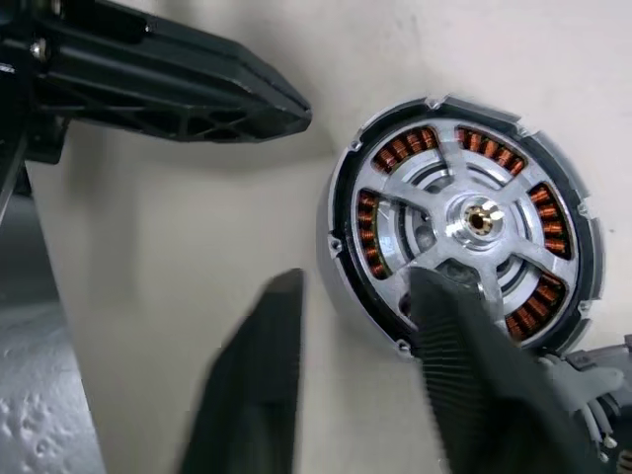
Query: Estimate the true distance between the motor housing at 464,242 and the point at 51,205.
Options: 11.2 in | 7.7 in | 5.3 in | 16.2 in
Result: 5.3 in
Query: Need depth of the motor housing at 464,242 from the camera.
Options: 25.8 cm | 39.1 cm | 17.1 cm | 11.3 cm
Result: 11.3 cm
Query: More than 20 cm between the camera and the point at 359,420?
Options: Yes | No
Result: No
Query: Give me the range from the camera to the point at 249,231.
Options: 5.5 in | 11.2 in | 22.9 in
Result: 5.5 in
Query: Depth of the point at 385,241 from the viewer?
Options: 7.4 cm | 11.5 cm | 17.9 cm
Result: 11.5 cm
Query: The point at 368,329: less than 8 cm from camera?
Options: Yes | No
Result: No
